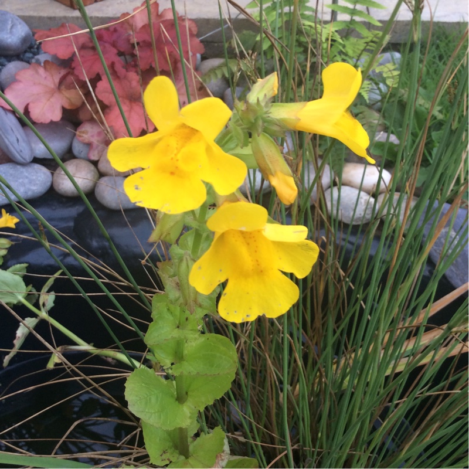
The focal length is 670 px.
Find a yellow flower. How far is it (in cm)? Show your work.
Location: (177, 152)
Opposite edges: (165, 211), (170, 80)
Size in pixels = √((170 - 165)² + (211 - 80)²) = 131 px
True size ≈ 4.1 cm
Depth = focal length · true size / size in pixels = 670 · 4.1 / 131 = 21.0 cm
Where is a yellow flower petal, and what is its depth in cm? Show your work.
Location: (167, 190)
Opposite edges: (123, 186), (206, 194)
Size in pixels = √((206 - 123)² + (194 - 186)²) = 83 px
True size ≈ 2.6 cm
Depth = focal length · true size / size in pixels = 670 · 2.6 / 83 = 21.0 cm
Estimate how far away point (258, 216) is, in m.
0.208
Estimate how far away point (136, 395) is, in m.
0.266
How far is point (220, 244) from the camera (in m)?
0.226
